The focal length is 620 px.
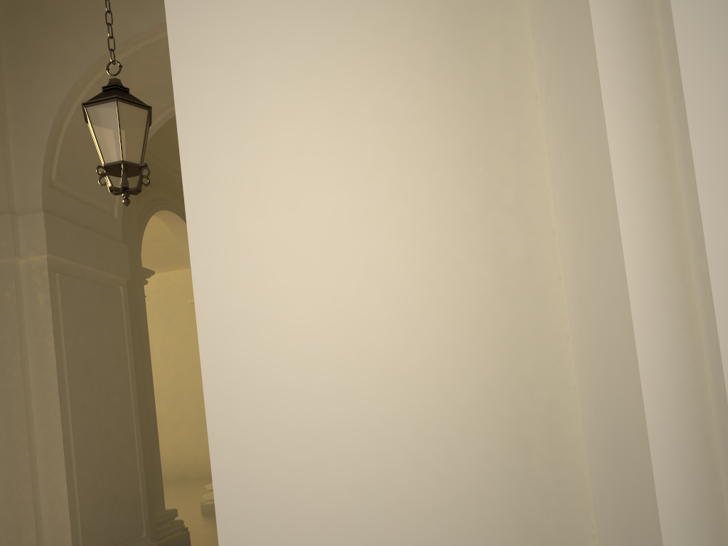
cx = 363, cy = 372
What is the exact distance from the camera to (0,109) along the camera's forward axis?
20.2ft

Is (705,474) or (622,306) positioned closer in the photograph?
(705,474)

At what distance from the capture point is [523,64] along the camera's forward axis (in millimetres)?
891

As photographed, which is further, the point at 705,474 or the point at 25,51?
the point at 25,51

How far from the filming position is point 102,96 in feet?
13.6

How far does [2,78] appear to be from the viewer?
246 inches

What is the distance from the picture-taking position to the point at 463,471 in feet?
2.92

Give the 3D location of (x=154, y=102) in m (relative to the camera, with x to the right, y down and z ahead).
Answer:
(-2.38, -3.06, 7.06)

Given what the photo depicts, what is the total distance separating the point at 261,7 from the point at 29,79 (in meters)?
6.58

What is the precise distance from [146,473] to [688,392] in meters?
8.55

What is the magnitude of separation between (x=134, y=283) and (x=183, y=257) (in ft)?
32.3

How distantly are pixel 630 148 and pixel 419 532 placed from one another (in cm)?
58

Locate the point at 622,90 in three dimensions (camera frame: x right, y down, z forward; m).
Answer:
(0.22, -0.23, 0.52)

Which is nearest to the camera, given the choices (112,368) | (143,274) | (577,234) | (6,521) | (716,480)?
(716,480)

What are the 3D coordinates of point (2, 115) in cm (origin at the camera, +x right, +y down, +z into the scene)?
(-359, -255, 619)

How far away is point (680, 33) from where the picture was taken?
0.48 meters

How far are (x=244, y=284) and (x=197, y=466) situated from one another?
19604mm

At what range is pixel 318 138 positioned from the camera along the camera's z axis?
945 mm

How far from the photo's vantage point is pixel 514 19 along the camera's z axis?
0.89 metres

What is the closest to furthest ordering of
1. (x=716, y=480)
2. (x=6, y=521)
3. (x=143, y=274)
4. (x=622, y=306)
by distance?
(x=716, y=480), (x=622, y=306), (x=6, y=521), (x=143, y=274)

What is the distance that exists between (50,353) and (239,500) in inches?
232

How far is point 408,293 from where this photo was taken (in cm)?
91

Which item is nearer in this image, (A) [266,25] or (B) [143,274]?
(A) [266,25]
